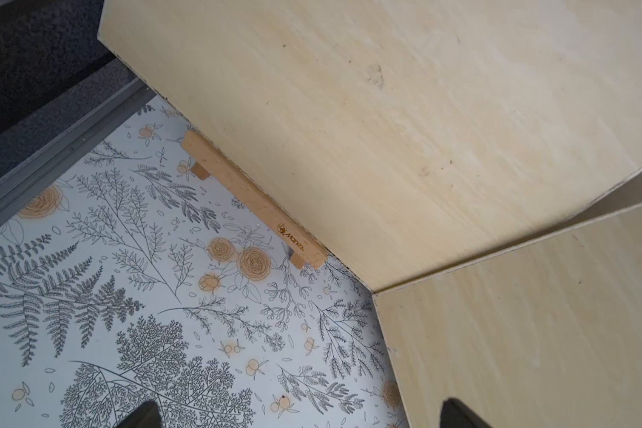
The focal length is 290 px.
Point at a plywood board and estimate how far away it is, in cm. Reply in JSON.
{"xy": [555, 333], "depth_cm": 23.0}
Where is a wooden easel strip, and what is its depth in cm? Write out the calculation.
Location: (306, 246)
Opposite edges: (185, 135), (323, 262)
Span in the image = √((323 − 185)² + (262 − 135)²) = 188 px
Physical span ≈ 19.1 cm
Distance from the camera = focal length × physical span / span in the image = 290 × 19.1 / 188 = 29.5 cm
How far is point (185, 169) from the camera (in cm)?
34.4
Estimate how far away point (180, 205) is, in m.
0.326
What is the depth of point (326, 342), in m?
0.338
